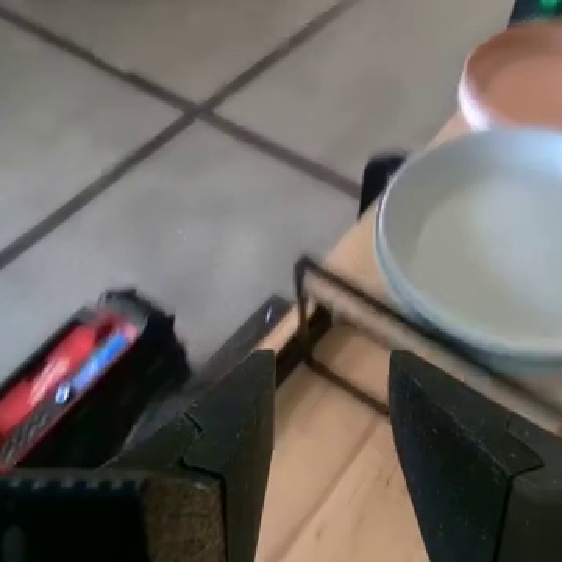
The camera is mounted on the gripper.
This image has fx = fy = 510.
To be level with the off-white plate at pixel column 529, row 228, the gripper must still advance 27.4 cm.
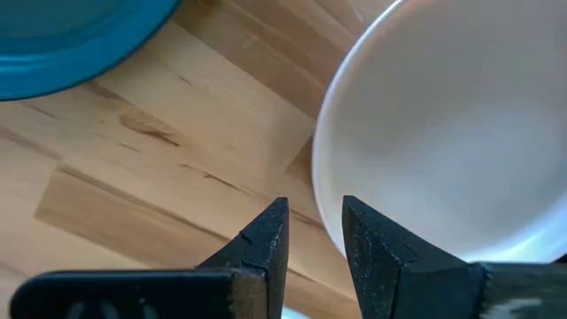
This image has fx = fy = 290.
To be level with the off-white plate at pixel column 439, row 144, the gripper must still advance 6.2 cm.
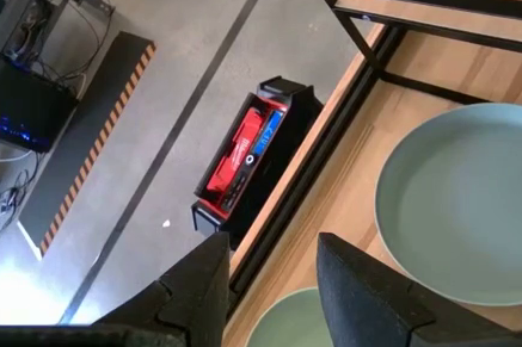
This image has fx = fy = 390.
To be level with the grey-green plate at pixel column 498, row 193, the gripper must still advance 23.7 cm.
